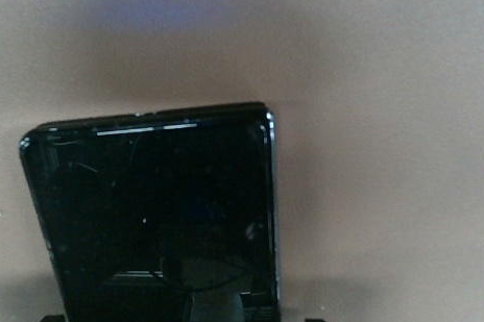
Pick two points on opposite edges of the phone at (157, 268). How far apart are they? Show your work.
True size ~ 7.0 cm
Opposite edges: (55, 272), (276, 264)
Apparent size = sqrt((276 - 55)**2 + (272 - 264)**2) = 221 px
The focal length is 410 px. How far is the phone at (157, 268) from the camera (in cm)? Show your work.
Distance from the camera = focal length * true size / apparent size = 410 * 7.0 / 221 = 13.0 cm
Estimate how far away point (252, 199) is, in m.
0.12
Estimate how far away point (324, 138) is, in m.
0.12
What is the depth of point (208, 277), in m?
0.13
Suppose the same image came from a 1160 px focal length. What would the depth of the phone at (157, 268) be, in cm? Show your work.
Distance from the camera = focal length * true size / apparent size = 1160 * 7.0 / 221 = 36.7 cm
